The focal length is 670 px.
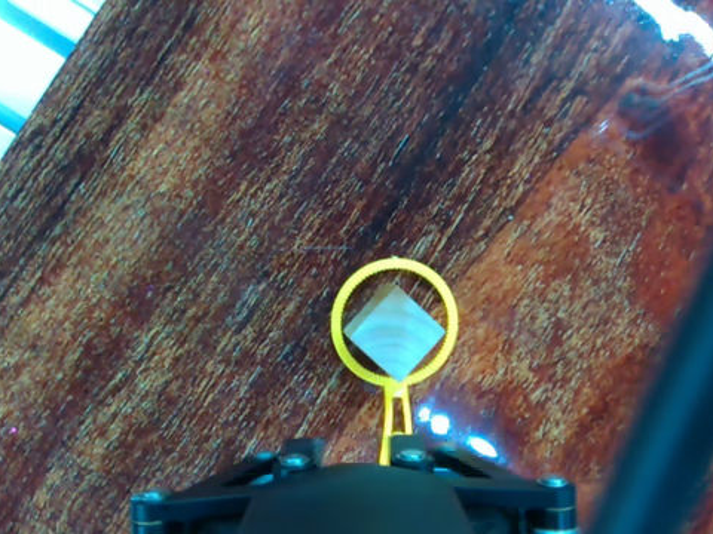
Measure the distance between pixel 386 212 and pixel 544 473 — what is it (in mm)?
148

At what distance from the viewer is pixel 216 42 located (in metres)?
0.306

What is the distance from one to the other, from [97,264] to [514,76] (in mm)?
212

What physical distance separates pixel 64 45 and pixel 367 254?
163mm

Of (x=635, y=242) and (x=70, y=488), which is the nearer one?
(x=70, y=488)

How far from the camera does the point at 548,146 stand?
12.74 inches

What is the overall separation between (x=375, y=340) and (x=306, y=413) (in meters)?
0.056

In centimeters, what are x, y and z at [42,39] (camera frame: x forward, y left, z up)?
(29.8, 13.8, 10.0)

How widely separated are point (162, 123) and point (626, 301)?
23.5 centimetres

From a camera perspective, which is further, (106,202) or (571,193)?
(571,193)

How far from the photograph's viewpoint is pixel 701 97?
1.088 feet

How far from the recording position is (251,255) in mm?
309

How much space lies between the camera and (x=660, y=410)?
0.332m

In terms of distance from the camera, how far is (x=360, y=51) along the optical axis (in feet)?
1.026

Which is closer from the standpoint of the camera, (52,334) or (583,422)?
(52,334)

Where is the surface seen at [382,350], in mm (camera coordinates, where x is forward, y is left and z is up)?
(284, -11, -36)

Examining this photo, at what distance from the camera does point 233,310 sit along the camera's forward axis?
1.011 feet

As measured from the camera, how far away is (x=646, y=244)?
330 mm

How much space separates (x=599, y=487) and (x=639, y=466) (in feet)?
0.075

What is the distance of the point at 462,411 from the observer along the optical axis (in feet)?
1.051

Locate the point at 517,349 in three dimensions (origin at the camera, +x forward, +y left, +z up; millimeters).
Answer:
(323, -78, -40)
